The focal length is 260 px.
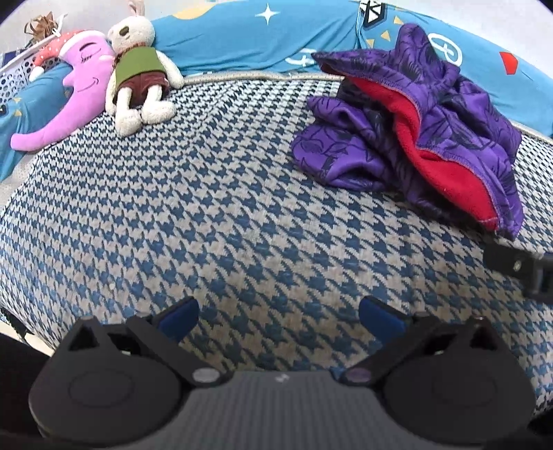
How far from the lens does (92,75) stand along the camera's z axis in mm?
351

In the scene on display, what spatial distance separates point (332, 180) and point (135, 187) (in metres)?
0.225

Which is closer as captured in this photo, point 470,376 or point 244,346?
point 470,376

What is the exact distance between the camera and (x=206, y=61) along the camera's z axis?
43.3cm

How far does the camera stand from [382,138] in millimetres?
211

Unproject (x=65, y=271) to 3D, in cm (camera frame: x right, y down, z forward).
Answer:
(-23.1, 3.6, 20.0)

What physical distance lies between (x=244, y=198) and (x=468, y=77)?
0.511 m

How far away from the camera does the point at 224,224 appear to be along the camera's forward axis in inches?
8.79

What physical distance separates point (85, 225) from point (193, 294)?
17.7cm

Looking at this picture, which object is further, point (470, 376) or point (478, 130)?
point (478, 130)

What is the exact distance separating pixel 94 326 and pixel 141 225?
181 mm

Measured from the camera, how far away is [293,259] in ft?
0.662

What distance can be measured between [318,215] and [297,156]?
2.57 inches

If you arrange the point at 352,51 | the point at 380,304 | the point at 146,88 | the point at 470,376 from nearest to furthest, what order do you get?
the point at 470,376, the point at 380,304, the point at 352,51, the point at 146,88

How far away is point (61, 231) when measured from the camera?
22.9 centimetres

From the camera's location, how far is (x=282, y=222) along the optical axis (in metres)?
0.225

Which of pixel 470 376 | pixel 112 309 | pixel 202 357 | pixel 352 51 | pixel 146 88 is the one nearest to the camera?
pixel 470 376

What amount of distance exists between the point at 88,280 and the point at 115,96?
13.87 inches

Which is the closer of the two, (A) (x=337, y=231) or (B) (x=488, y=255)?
(B) (x=488, y=255)

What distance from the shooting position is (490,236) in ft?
0.670

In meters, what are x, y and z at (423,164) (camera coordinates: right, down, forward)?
(0.109, -0.056, 0.171)

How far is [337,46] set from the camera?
0.378 metres

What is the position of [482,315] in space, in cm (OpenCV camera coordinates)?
(16.7, 6.4, 15.8)
